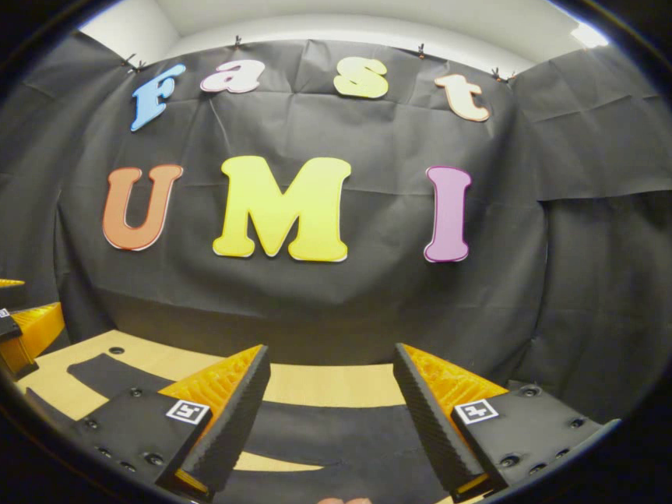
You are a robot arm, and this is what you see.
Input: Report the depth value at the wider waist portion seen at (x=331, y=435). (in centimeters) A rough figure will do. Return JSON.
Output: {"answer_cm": 35}
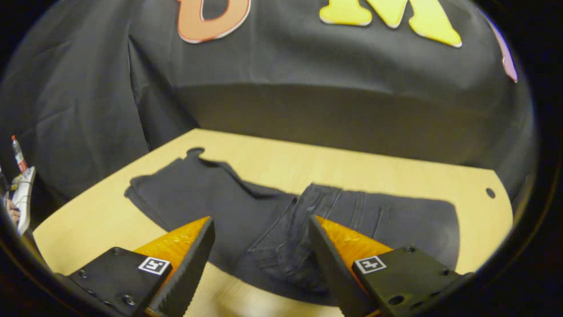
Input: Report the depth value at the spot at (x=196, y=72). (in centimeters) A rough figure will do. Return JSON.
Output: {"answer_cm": 47}
